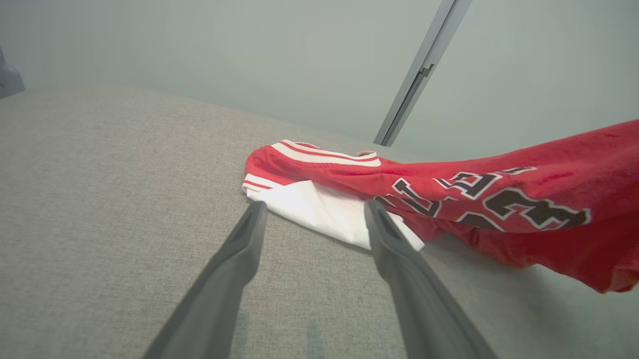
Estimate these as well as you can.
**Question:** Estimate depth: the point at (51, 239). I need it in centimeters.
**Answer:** 15.2 cm

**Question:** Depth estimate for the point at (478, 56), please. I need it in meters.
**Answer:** 0.663 m

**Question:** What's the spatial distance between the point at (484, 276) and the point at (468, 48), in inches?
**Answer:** 26.4 in

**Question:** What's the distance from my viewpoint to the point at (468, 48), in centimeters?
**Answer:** 64.9 cm

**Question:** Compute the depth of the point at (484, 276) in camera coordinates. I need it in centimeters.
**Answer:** 24.2 cm

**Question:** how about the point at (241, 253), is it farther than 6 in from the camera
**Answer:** No

